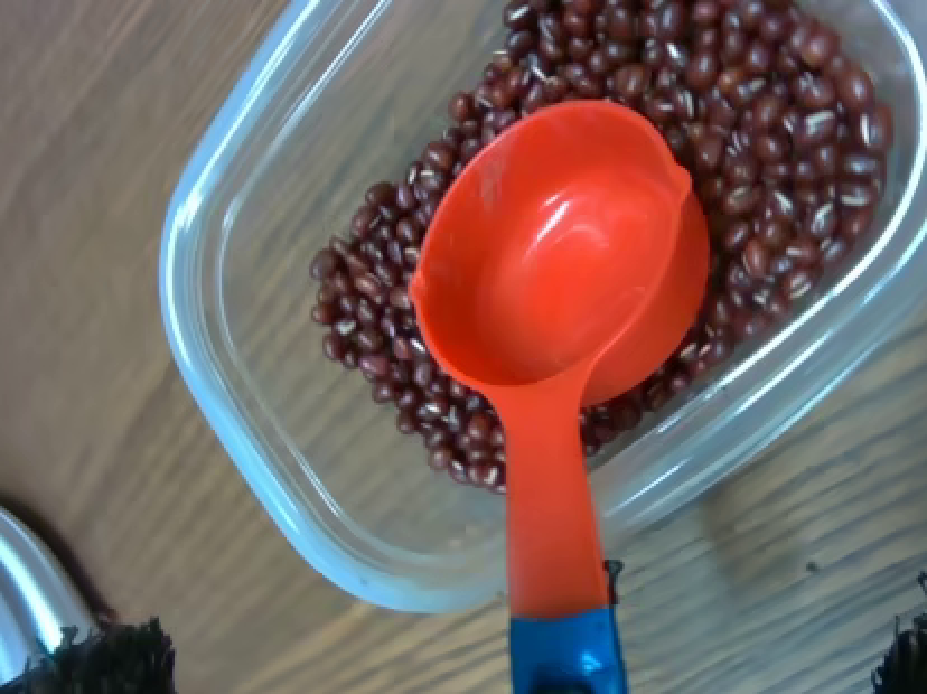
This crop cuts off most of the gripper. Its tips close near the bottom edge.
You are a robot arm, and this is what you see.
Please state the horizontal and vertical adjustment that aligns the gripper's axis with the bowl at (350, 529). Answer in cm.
Left 4.1 centimeters, down 2.2 centimeters
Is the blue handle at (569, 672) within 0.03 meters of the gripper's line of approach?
Yes
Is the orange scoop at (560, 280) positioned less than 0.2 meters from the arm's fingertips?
Yes
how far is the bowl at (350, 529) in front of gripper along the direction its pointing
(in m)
0.063 meters
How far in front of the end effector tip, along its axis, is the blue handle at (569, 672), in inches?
0.7 inches
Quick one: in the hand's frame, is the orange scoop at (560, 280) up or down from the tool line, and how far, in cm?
Up 2.7 centimeters
